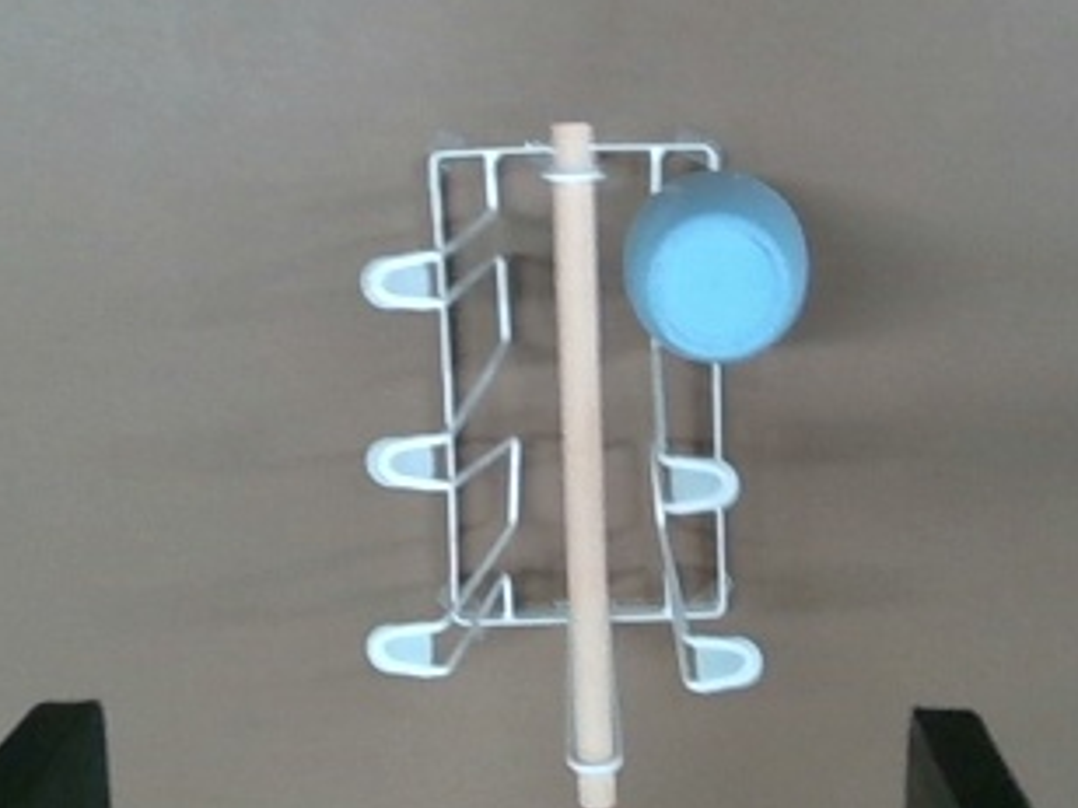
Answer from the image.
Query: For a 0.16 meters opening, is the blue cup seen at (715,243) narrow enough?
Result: Yep.
